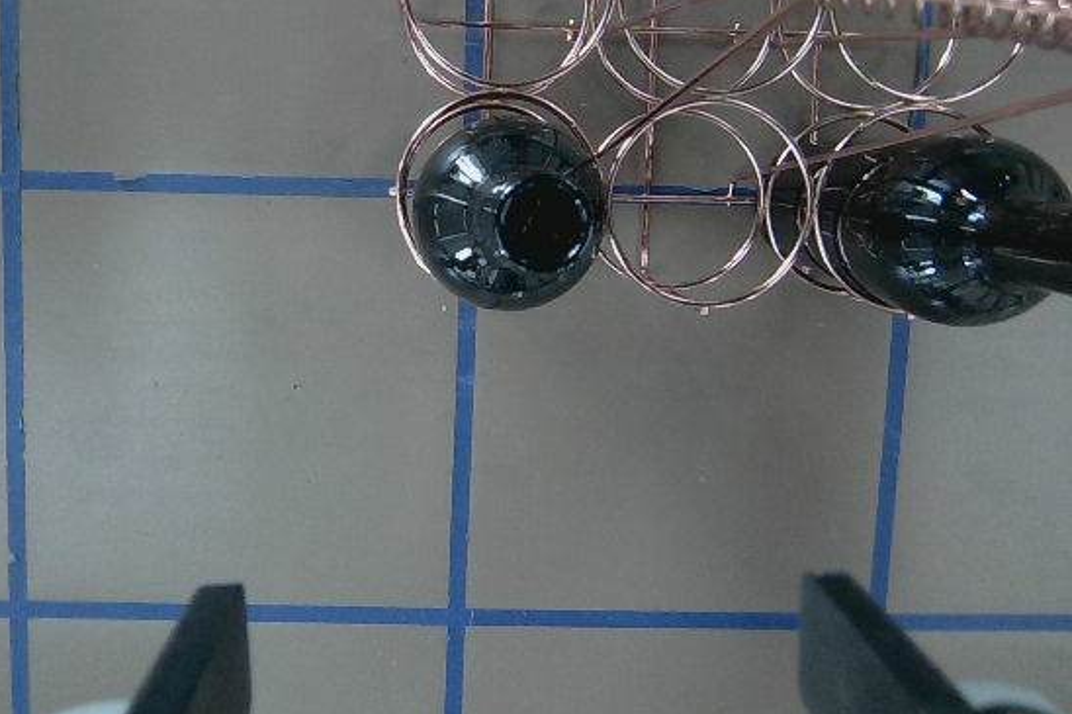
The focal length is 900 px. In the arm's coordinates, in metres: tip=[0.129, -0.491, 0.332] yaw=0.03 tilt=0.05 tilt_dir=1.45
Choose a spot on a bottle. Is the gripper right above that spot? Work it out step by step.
Bottle: at (509, 206)
Where the gripper would land: (470, 343)
Error right in the image ≈ 0.004 m
Error up in the image ≈ 0.070 m
Image right, in the arm's axes = (cos(yaw), sin(yaw)) = (cos(0.03), sin(0.03)) = (1.000, 0.030)
Image up, in the arm's axes = (-sin(yaw), cos(yaw)) = (-0.030, 1.000)
Move = error right × image right + error up × image up = 0.004 × (1.000, 0.030) + 0.070 × (-0.030, 1.000) = (0.002, 0.070) m
Target = tip + move = (0.129, -0.491) + (0.002, 0.070) = (0.131, -0.421) m
Distance to move = √(0.002² + 0.070²) = 0.070 m
Lined up (within 0.02 m)? 0.070 ≥ 0.02, so no
